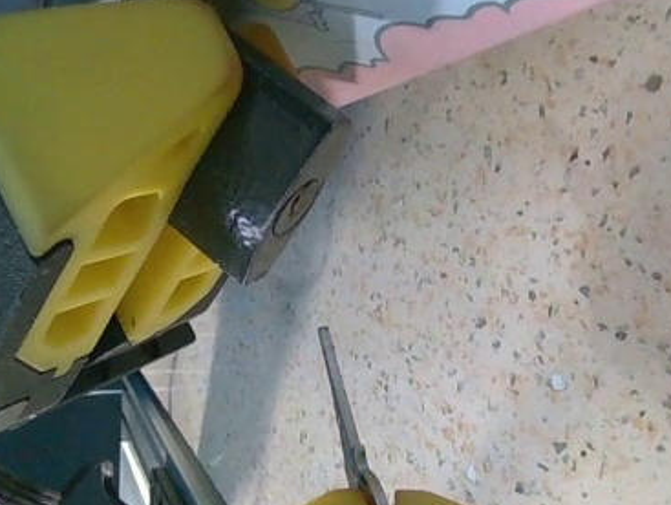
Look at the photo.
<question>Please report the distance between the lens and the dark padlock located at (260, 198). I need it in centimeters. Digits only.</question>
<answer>10.8</answer>
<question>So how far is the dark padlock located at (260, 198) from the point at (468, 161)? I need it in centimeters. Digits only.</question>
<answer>8.8</answer>
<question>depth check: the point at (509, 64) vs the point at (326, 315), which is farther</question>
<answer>point at (326, 315)</answer>
